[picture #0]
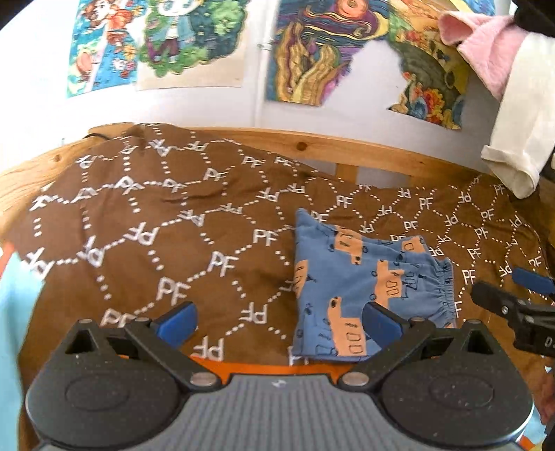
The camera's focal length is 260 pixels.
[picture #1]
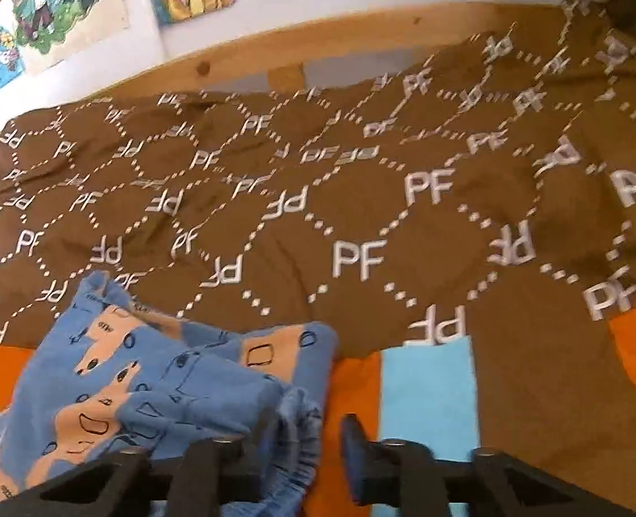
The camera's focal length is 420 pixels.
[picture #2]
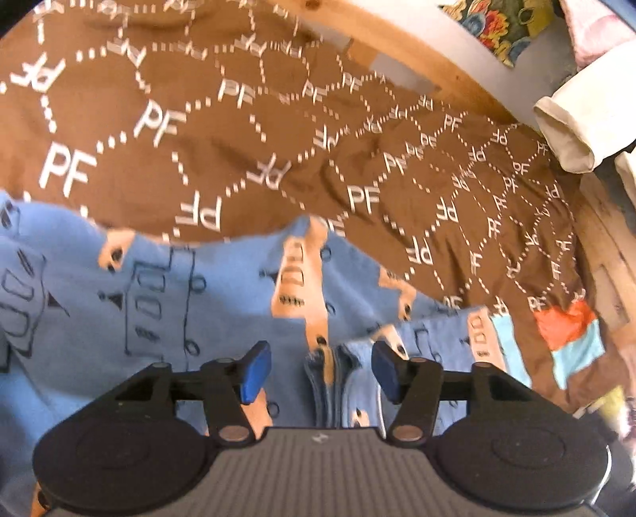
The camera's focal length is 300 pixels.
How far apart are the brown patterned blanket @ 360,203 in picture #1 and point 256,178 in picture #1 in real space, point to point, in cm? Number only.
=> 13
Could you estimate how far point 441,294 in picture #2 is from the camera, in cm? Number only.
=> 28
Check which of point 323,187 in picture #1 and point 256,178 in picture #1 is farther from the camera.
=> point 256,178 in picture #1
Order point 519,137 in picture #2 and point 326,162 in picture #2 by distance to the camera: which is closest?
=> point 326,162 in picture #2
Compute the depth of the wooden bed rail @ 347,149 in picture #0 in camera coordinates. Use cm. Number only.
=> 53
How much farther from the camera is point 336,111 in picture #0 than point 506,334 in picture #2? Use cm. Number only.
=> 26
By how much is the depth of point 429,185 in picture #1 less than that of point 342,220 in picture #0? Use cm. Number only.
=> 19
